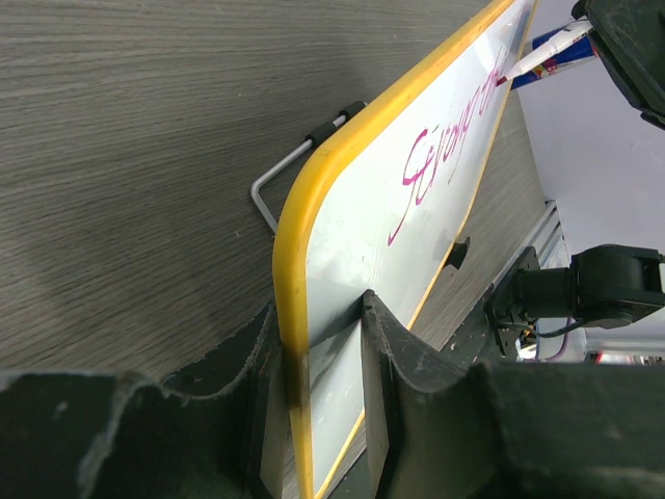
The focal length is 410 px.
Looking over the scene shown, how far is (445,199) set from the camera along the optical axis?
23.0 centimetres

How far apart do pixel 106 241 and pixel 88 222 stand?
0.010m

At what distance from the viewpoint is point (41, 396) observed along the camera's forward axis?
3.3cm

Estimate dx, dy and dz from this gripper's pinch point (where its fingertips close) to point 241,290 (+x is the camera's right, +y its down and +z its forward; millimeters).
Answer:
(-48, 3, 77)

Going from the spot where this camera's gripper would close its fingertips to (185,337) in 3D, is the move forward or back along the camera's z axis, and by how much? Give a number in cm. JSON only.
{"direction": "forward", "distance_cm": 4.9}

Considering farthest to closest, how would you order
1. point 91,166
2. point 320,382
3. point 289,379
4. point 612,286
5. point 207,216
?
1. point 612,286
2. point 207,216
3. point 91,166
4. point 320,382
5. point 289,379

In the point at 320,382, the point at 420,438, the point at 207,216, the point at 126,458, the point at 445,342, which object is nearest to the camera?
the point at 126,458

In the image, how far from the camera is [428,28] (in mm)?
451

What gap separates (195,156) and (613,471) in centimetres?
21.9

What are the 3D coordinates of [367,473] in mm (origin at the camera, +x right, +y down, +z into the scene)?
(24, 155, 284)

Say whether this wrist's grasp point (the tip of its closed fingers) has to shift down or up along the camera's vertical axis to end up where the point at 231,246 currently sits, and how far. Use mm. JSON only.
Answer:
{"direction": "up", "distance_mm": 21}

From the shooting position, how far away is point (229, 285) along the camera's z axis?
0.221 m

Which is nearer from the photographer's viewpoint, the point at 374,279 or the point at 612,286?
the point at 374,279

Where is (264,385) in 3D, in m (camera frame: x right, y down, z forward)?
(-0.013, 0.025, 0.077)

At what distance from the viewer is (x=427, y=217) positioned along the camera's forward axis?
204 mm

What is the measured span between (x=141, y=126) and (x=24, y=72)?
0.156 ft

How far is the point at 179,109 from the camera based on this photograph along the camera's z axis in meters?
0.212

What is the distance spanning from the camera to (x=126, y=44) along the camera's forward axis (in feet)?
0.638

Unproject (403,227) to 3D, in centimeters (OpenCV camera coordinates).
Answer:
(2.8, -1.0, 16.2)

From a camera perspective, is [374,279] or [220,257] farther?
[220,257]

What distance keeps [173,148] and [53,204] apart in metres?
0.063

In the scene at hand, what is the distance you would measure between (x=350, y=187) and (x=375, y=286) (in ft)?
0.224

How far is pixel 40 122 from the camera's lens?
0.539 ft

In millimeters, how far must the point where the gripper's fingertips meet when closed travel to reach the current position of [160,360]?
92

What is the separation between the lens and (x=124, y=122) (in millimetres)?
190

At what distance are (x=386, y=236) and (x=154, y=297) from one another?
0.380 feet

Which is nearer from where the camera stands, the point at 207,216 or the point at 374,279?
the point at 374,279
